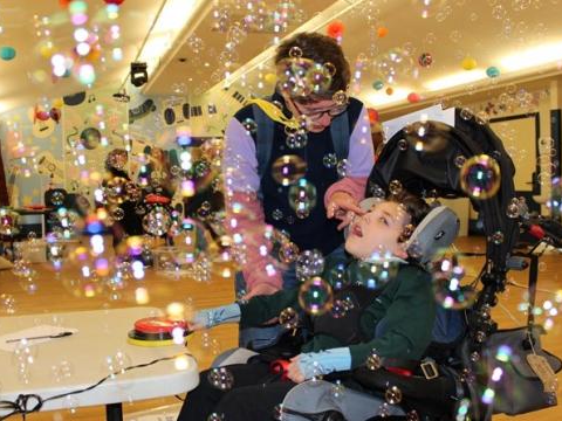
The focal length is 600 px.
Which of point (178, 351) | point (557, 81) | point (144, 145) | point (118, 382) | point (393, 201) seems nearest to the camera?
point (118, 382)

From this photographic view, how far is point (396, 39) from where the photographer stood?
292 inches

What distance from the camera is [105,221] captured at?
791 cm

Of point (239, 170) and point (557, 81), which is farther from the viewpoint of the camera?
point (557, 81)

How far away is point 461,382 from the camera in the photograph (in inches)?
51.7

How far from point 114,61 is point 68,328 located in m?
8.60

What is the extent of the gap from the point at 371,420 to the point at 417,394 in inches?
4.9

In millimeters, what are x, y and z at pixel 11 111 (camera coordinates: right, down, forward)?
(-5283, -1937, 11560)

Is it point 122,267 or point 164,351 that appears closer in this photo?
point 164,351

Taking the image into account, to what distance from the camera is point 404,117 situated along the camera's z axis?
1745 millimetres

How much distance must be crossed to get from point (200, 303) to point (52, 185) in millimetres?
7812

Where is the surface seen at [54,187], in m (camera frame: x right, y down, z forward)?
(-4.36, -0.44, 11.39)

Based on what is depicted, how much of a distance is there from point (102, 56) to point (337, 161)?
7.36 metres

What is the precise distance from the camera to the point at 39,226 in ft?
37.2

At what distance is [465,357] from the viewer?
1.38 metres

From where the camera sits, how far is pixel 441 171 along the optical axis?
161 centimetres

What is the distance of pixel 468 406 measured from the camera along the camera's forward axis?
1292 millimetres

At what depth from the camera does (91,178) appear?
467 inches

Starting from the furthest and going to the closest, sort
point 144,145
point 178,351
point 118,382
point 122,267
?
point 144,145 > point 122,267 > point 178,351 > point 118,382

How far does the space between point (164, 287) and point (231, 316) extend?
439 cm

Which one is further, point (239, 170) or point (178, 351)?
point (239, 170)

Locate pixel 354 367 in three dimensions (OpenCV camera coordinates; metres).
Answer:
(0.16, 0.35, 1.34)

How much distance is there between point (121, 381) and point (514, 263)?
0.93 metres
